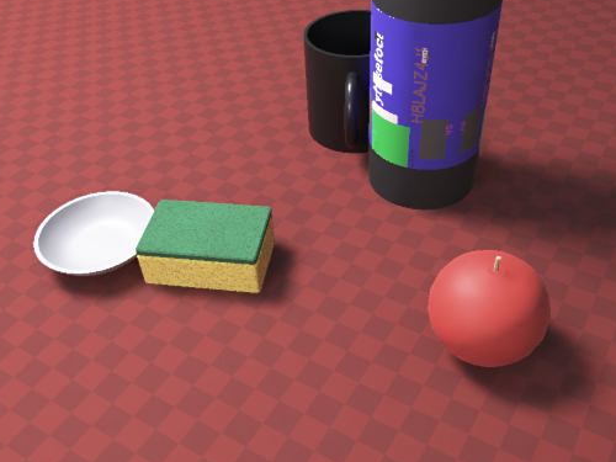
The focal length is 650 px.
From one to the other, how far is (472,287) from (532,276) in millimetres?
38

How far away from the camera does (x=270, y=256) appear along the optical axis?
1.605 ft

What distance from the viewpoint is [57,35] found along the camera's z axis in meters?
0.797

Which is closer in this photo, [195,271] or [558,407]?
[558,407]

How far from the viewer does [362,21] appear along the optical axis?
0.590 metres

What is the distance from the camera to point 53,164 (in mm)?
595

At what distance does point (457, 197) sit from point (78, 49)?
0.493 metres

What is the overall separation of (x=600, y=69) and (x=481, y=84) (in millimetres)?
278

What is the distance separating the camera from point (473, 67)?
446mm

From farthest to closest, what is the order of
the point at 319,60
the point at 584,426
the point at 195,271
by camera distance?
the point at 319,60 → the point at 195,271 → the point at 584,426

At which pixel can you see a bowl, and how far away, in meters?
(93, 233), 0.516 meters

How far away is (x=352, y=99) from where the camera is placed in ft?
1.686

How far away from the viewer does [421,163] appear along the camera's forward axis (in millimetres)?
493

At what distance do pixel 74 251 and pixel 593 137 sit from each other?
1.479ft

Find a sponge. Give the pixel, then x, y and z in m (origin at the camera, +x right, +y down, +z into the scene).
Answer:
(207,245), at (-0.070, 0.010, 0.453)

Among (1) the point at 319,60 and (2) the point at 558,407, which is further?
(1) the point at 319,60

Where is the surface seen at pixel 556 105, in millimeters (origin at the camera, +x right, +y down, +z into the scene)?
(235, -119, 625)

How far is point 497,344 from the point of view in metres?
0.372

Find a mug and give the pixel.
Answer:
[339, 78]

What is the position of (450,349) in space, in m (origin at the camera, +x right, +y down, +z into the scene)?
(0.085, 0.071, 0.394)
